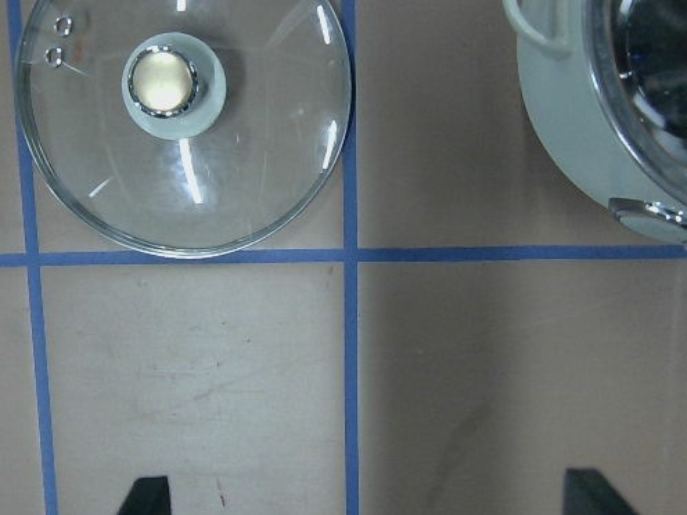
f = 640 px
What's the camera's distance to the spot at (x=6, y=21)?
~44.9cm

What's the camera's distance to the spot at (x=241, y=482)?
~49.7cm

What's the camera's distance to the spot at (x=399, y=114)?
~45.7cm

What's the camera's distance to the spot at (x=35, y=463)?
~49.6cm

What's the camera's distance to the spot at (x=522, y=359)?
~48.2cm

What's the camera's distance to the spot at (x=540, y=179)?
~46.3cm

